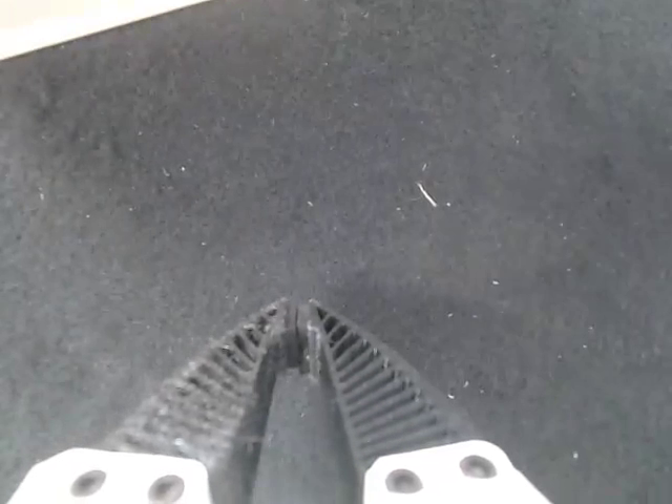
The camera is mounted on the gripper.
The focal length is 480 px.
(1) What's the z-distance of point (410, 56) from the camera? (Unit: inches)
Solution: 5.9
(2) What's the z-distance of point (462, 285) from the camera? (Unit: inches)
Solution: 5.5
(3) What's the z-distance of point (338, 102) from the camera? (Unit: inches)
Solution: 5.8
(4) What's the z-distance of point (526, 401) from the camera? (Unit: inches)
Solution: 5.3
